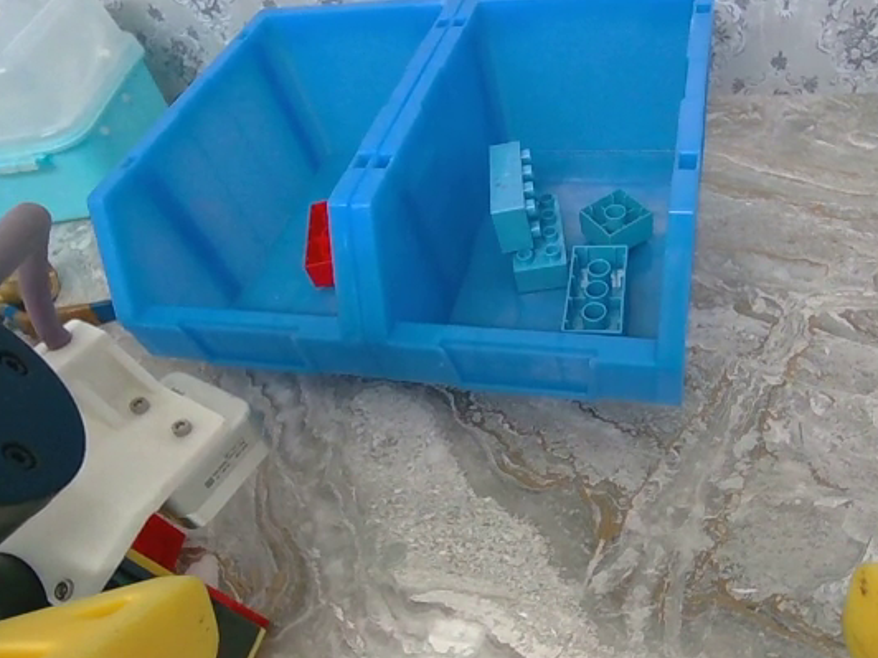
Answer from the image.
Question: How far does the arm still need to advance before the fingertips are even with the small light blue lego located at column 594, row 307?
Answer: 257 millimetres.

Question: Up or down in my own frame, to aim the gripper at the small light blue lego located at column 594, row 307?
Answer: Down.

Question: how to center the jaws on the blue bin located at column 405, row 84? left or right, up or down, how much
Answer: Left: 63 millimetres / up: 57 millimetres.

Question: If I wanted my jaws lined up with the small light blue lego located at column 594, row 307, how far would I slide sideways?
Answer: Right: 39 millimetres.

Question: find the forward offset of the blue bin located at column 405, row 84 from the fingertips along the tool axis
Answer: 309 millimetres.

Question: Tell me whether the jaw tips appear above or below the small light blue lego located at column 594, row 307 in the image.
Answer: Below.

